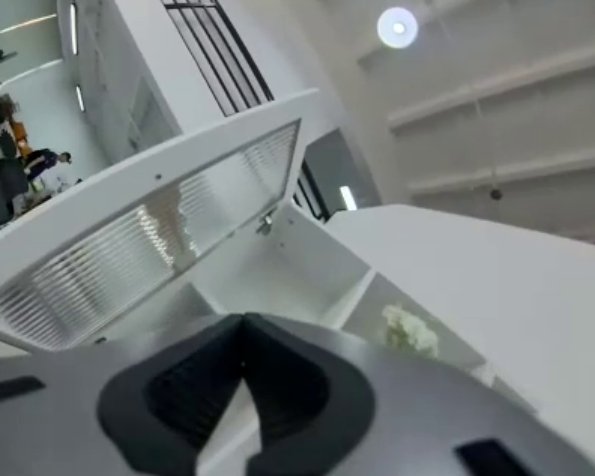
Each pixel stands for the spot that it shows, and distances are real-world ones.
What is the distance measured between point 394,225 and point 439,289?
0.98 metres

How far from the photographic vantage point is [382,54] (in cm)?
333.9

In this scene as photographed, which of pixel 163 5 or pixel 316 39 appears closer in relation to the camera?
pixel 163 5

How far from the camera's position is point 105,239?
8.67 inches

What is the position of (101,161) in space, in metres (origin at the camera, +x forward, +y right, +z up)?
(4.286, -5.063, 1.874)

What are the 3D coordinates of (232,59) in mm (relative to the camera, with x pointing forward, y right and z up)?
(2038, -674, 2054)

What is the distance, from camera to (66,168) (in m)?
3.71

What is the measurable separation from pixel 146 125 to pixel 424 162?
5096 millimetres

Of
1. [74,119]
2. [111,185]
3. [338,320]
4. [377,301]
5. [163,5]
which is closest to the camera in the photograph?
[111,185]

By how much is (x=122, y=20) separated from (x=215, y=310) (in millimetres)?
2605

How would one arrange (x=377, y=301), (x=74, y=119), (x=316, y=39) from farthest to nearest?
(x=74, y=119), (x=316, y=39), (x=377, y=301)

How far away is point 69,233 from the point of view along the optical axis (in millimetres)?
165

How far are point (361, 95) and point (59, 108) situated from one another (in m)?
7.34

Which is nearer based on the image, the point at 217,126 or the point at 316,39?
the point at 217,126

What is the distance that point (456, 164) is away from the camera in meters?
3.97

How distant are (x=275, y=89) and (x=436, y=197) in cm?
387.7

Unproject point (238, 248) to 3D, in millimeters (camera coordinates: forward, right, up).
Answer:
(553, -145, -29)

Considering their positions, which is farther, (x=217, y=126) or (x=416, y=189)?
(x=416, y=189)

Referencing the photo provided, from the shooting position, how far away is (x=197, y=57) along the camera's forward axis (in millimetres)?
1771

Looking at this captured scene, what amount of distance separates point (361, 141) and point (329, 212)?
146.1cm

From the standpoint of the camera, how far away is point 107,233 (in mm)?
218

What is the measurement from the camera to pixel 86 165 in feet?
13.25

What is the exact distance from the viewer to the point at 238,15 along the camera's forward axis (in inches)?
82.75
